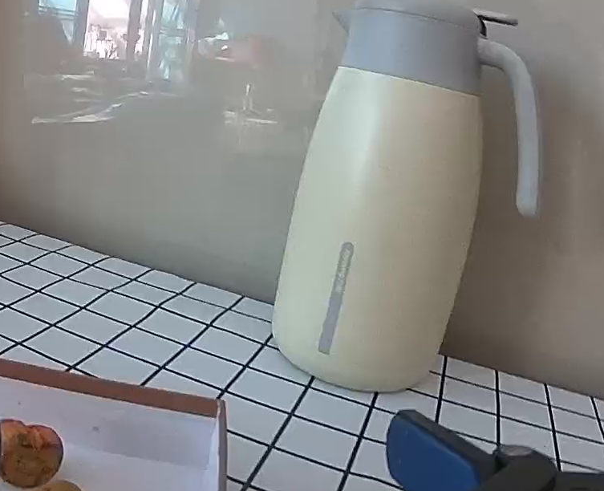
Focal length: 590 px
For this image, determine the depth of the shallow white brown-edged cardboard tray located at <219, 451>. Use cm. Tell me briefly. Somewhere near 25.8 centimeters.
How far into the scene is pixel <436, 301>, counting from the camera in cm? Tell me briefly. Around 41.5 centimeters.
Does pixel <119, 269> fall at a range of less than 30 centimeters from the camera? No.
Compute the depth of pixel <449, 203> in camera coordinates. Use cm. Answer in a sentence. The depth is 39.2 centimeters.
